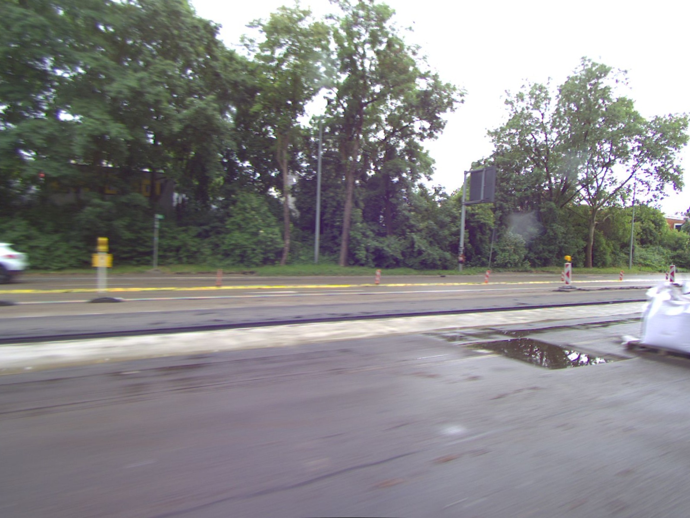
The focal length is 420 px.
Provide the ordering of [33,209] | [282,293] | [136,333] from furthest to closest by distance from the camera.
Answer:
[33,209] > [282,293] > [136,333]

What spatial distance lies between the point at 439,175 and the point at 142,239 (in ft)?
70.5

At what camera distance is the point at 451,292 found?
49.3 ft

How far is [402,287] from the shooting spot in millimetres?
16938

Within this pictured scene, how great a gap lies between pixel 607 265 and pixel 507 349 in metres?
15.4

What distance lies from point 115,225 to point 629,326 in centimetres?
2211

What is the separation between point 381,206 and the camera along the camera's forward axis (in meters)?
33.9

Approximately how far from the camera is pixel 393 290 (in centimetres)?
1561

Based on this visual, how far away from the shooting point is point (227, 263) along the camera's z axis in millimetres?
24054

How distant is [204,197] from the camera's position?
3395 centimetres

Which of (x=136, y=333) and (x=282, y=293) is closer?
(x=136, y=333)

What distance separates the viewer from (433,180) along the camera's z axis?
4043 cm

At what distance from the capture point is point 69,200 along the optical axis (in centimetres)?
2531

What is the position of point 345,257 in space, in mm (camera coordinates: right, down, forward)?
(38, -118, 28299)

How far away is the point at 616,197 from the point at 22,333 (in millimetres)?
55343

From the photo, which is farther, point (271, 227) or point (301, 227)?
point (301, 227)

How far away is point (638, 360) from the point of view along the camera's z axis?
21.1 feet

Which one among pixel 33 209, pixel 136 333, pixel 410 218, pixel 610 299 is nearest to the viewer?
pixel 136 333

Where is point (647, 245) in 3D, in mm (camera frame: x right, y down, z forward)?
(38842, -1596, 53458)

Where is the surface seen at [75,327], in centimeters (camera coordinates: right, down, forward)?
(-464, 113, 743)

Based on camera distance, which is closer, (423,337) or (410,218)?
(423,337)

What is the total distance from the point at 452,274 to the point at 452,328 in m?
18.2

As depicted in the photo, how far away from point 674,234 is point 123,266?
63551 mm
